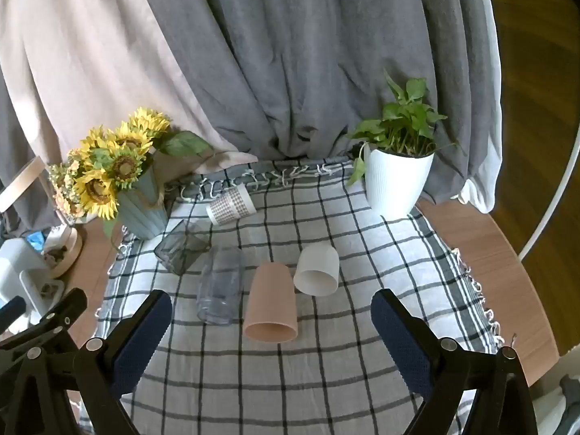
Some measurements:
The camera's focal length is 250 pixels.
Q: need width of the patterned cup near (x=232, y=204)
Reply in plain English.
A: Around 2.3 inches, I'd say.
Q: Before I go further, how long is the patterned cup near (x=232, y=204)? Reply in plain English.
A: Probably 3.7 inches.
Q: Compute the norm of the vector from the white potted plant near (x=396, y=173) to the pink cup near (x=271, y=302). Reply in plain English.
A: Approximately 11.6 inches.
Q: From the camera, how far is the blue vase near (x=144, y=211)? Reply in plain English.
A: Estimated at 18.8 inches.
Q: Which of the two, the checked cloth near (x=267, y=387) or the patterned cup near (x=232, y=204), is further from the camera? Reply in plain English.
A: The patterned cup, I'd say.
